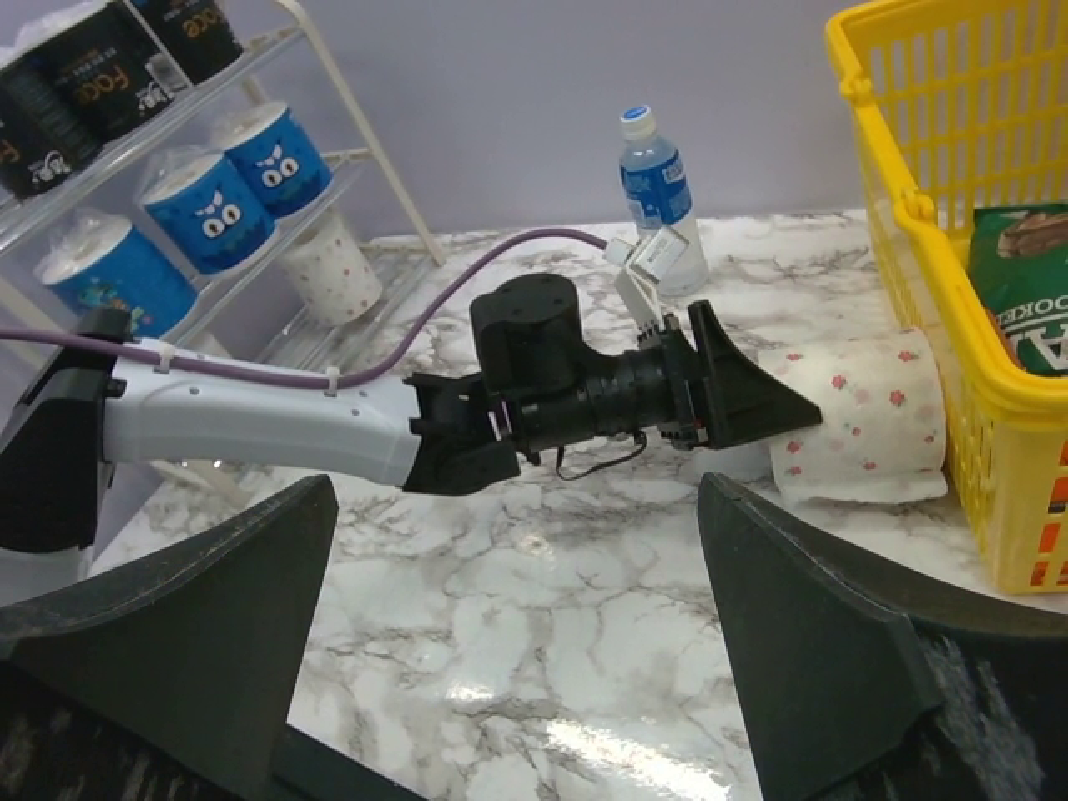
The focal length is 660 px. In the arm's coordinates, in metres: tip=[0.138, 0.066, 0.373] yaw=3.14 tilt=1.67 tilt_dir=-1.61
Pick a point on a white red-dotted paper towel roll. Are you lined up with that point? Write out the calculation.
White red-dotted paper towel roll: at (876, 451)
Where the gripper would land if lowered straight down: below the picture
Gap right in the picture ≈ 0.154 m
Gap up in the picture ≈ 0.212 m
Picture right, in the arm's axes = (cos(yaw), sin(yaw)) = (cos(3.14), sin(3.14)) = (-1.000, 0.002)
Picture up, in the arm's axes = (-sin(yaw), cos(yaw)) = (-0.002, -1.000)
Move = gap right * picture right + gap up * picture up = 0.154 * (-1.000, 0.002) + 0.212 * (-0.002, -1.000) = (-0.154, -0.212) m
Target = tip + move = (0.138, 0.066) + (-0.154, -0.212) = (-0.016, -0.146) m
Distance to move = sqrt((-0.154)^2 + (-0.212)^2) = 0.262 m
Lined up (within 0.02 m)? 0.262 >= 0.02, so no
